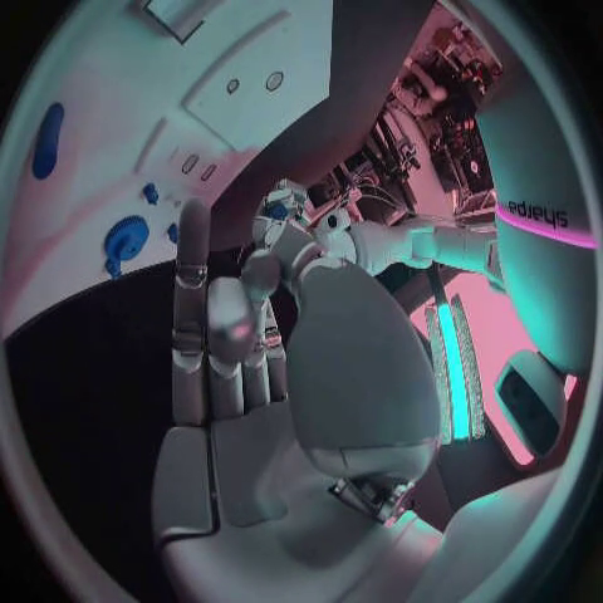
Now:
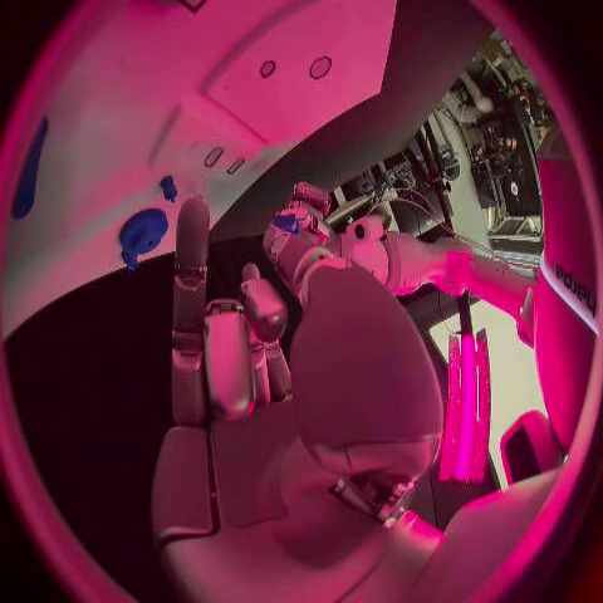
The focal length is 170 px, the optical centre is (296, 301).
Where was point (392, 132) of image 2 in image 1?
[347, 132]
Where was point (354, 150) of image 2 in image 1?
[314, 153]
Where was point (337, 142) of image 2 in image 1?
[297, 147]
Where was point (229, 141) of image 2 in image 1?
[203, 149]
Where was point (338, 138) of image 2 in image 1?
[297, 143]
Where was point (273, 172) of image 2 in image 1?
[241, 180]
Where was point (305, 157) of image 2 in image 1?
[269, 163]
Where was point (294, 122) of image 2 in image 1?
[257, 130]
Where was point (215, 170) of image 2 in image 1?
[191, 176]
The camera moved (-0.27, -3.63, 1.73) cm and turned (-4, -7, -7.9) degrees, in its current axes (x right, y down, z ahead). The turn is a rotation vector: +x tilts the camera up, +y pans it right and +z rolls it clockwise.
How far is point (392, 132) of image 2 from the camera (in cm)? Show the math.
Same point in image 1: (347, 132)
Lens distortion: too large to triangulate
Depth by eye ≈ 28.7 cm
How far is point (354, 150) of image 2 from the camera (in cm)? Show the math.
Same point in image 1: (314, 153)
Lens distortion: too large to triangulate
Depth by eye ≈ 31.9 cm
